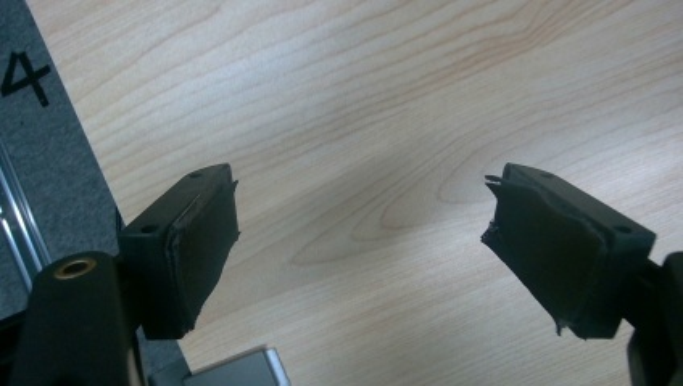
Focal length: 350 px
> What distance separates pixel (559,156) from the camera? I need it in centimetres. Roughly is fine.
About 16 centimeters.
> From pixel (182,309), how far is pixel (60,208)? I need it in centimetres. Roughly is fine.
About 110 centimeters.
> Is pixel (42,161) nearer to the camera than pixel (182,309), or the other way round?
Pixel (182,309).
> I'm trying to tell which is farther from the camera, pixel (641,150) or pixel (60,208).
Pixel (60,208).
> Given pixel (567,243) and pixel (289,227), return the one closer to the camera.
Pixel (567,243).
